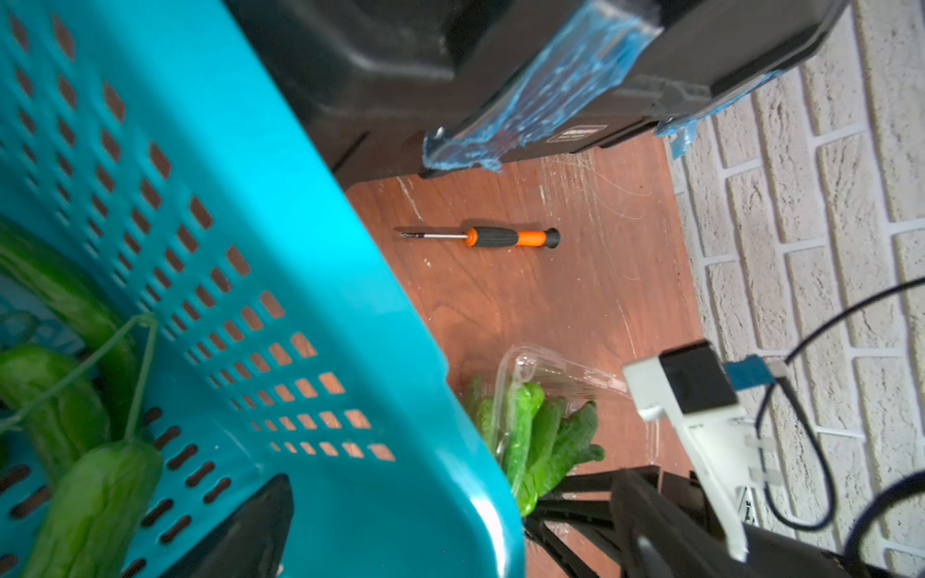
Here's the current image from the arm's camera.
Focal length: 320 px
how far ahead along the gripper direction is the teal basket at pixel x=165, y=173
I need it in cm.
About 0.6cm.
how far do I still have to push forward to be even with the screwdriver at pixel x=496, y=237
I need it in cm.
About 15.9cm.
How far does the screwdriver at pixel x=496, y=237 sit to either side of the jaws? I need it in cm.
Right 2.7cm.
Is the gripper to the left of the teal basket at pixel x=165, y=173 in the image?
No.
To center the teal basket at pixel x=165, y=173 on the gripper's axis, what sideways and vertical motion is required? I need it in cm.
Left 5.9cm, up 7.9cm.
